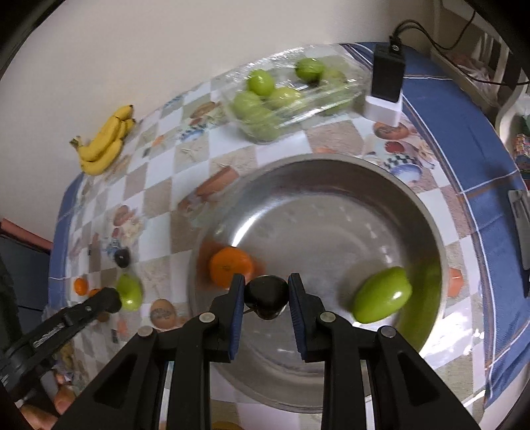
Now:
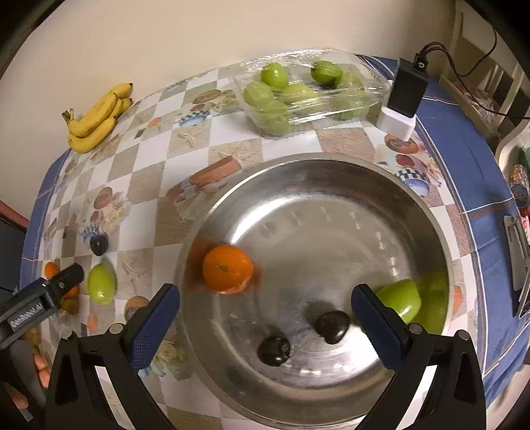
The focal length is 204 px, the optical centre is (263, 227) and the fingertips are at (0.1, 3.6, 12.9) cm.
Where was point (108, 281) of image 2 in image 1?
[135, 289]
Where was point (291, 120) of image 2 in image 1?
[279, 125]
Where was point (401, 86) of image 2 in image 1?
[381, 73]
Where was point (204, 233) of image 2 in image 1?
[209, 238]
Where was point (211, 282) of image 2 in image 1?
[218, 281]
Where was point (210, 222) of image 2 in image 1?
[213, 228]
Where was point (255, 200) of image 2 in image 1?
[251, 205]
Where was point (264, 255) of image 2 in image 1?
[263, 253]
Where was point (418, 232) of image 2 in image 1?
[406, 218]
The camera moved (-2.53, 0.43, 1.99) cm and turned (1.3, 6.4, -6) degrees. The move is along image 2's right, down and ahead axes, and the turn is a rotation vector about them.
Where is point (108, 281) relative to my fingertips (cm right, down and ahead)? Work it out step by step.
In image 1: (135, 289)
Lens distortion: too large to triangulate
Depth ≈ 17.6 cm
Right of the camera ≈ -17.7 cm
Down from the camera ≈ 6.2 cm
From the fingertips = (right, down, depth) - fingertips = (-17.7, 6.2, 17.6) - (0.1, 3.6, 12.9) = (-17.8, 2.6, 4.7) cm
Between the fingers? no
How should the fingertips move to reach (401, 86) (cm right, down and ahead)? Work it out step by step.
In image 1: (381, 73)
Lens distortion: too large to triangulate
Depth ≈ 14.5 cm
Right of the camera ≈ 15.3 cm
Down from the camera ≈ -15.6 cm
From the fingertips = (right, down, depth) - fingertips = (15.3, -15.6, 14.5) - (0.1, 3.6, 12.9) = (15.2, -19.2, 1.6) cm
Between the fingers? no
